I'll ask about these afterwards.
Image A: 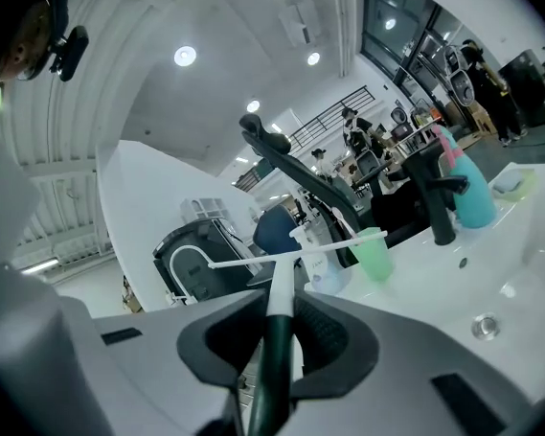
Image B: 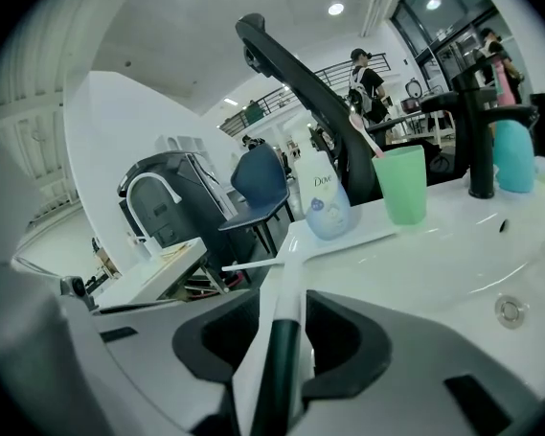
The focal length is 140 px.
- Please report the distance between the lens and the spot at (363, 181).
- 0.29 m
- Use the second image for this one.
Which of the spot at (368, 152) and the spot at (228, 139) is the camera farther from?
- the spot at (228, 139)
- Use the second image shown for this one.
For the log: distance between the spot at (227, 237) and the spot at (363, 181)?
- 0.80 m
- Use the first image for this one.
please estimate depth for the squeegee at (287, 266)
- 0.13 m
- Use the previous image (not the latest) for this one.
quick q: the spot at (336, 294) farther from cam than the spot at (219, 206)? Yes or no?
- no
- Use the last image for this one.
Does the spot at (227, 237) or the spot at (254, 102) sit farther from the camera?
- the spot at (254, 102)
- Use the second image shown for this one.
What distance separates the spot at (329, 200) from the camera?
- 0.17 m
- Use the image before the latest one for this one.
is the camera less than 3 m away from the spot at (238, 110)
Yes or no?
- no
